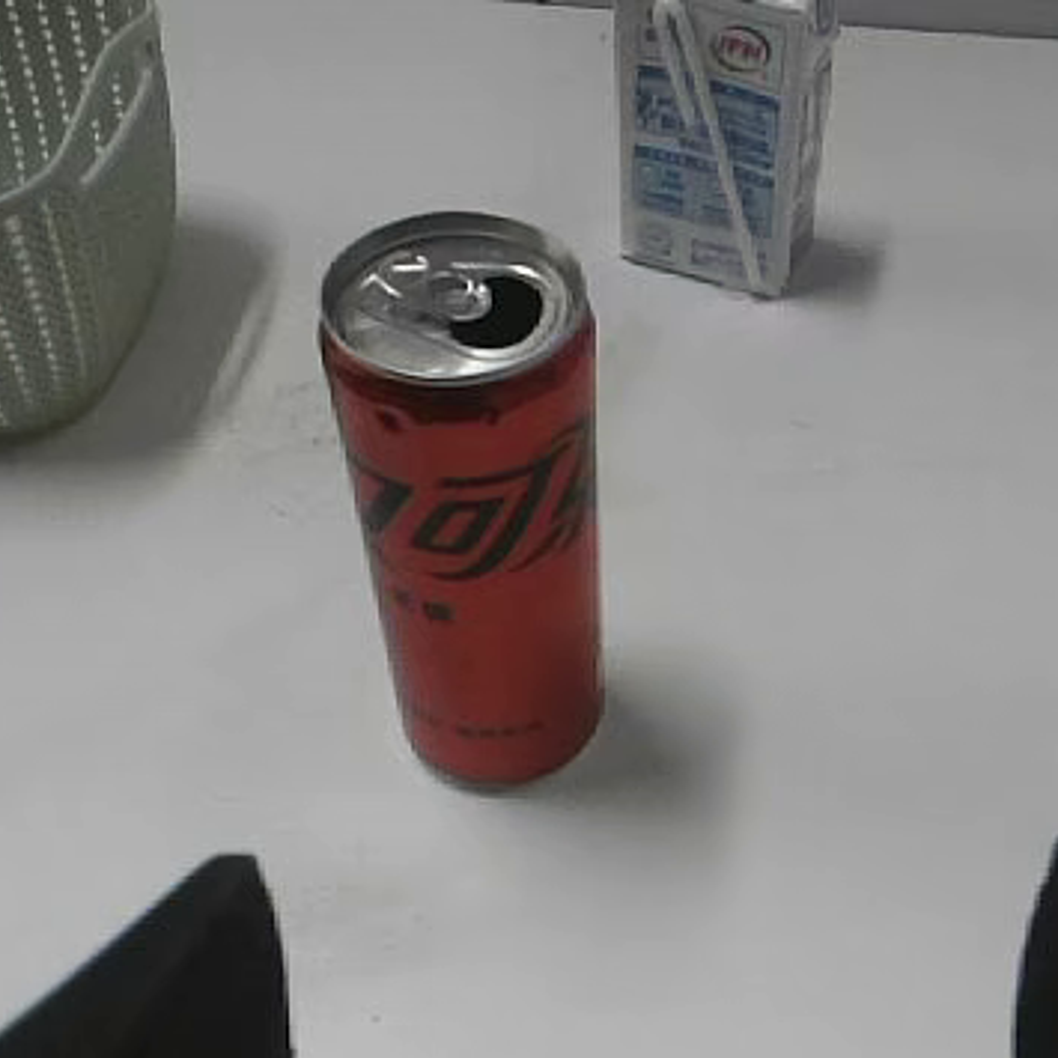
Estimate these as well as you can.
I'm curious how wide the can at [454, 314] is. (Unit: millimeters) 49 millimetres
